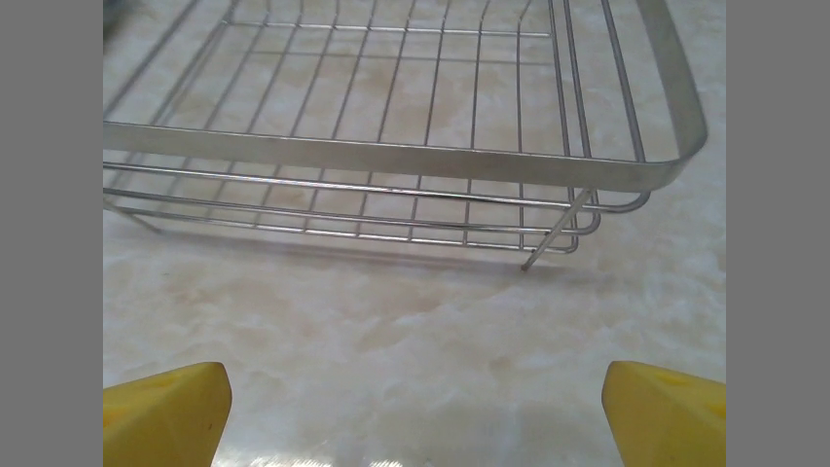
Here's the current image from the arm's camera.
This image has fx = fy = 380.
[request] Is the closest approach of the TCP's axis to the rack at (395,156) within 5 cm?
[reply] Yes
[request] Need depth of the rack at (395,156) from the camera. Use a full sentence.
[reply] The rack at (395,156) is at a depth of 13.6 cm.
